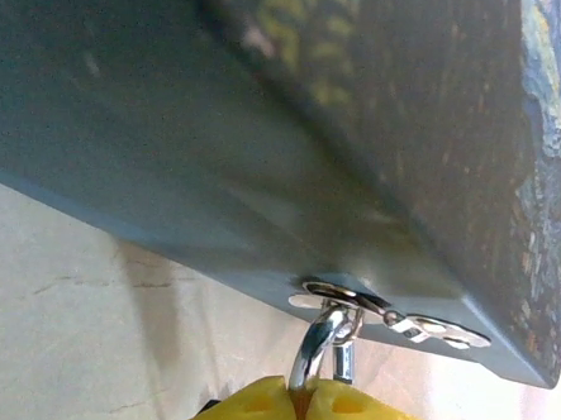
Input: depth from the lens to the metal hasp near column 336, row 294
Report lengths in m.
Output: 0.098m.
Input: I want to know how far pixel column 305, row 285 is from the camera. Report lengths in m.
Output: 0.100m.
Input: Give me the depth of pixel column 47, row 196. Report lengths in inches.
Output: 3.4in.
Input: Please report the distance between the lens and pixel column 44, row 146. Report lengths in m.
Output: 0.065m.
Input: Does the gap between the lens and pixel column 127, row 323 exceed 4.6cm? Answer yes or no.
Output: Yes.
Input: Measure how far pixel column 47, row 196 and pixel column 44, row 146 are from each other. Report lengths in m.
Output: 0.025m.
